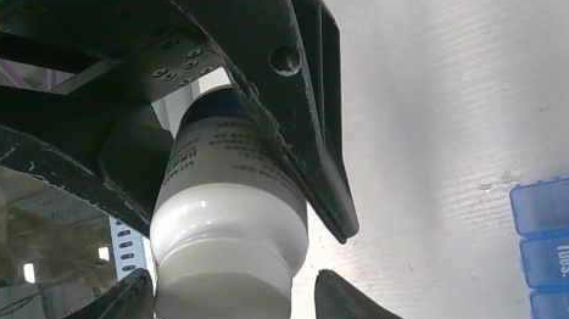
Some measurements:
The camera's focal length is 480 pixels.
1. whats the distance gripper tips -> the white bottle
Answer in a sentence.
I'd put it at 0.025 meters.
